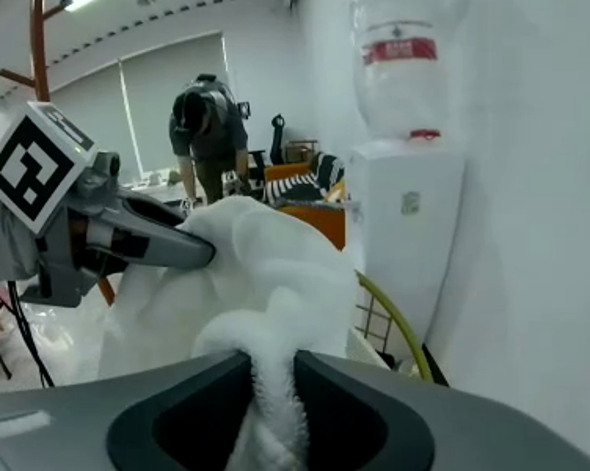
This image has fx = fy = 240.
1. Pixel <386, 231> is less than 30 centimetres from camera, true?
no
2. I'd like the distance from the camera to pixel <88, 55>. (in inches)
The depth is 93.2 inches.
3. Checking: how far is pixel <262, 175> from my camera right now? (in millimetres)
About 2953 millimetres from the camera.
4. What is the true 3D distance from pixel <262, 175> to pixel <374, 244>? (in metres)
~2.519 metres
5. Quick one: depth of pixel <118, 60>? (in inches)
I'd estimate 99.5 inches.
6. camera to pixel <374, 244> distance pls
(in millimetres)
650 millimetres, roughly.
